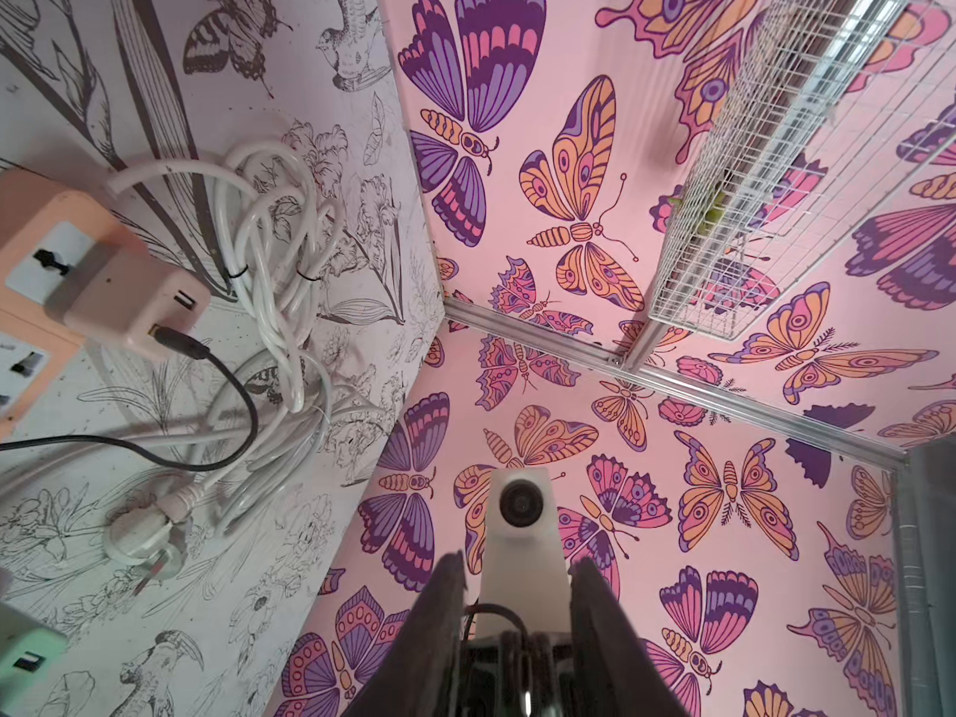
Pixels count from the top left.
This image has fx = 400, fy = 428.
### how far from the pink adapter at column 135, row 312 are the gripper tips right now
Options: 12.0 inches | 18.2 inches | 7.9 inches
7.9 inches

